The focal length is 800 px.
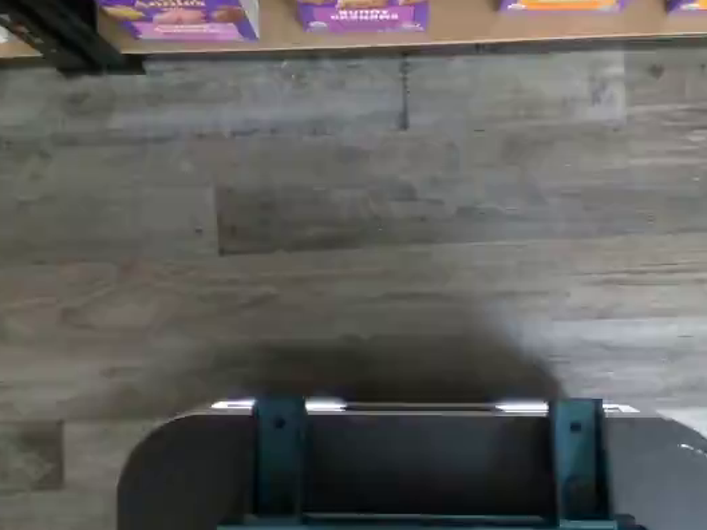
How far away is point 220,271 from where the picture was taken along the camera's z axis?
99.7cm

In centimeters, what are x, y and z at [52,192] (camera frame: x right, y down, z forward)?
(-37.0, -8.9, 101.1)

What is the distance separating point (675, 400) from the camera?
3.152 feet

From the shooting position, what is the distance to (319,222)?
994 millimetres

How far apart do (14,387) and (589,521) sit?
72.2 cm

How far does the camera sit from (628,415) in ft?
2.143

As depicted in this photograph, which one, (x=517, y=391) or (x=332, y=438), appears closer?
(x=332, y=438)

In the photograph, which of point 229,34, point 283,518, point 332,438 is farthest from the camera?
point 229,34

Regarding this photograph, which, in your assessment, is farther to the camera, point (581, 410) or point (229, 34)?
point (229, 34)

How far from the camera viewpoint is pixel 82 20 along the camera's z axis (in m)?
0.829

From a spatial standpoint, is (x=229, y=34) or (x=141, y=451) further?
(x=229, y=34)

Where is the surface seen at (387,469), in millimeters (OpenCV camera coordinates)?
(28, 166, 652)

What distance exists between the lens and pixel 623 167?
3.216 ft

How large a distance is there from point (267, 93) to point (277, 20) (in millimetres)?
98

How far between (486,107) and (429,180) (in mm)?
112

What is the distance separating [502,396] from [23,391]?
588 millimetres

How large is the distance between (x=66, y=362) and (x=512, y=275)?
558mm

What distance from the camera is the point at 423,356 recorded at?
0.979 m

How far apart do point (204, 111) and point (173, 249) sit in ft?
0.571

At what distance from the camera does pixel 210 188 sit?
100.2 cm

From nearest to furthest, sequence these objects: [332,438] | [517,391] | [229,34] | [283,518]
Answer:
[283,518], [332,438], [229,34], [517,391]

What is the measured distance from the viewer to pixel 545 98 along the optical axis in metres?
0.989

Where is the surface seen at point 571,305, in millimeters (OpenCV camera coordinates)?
(264, 49, 973)
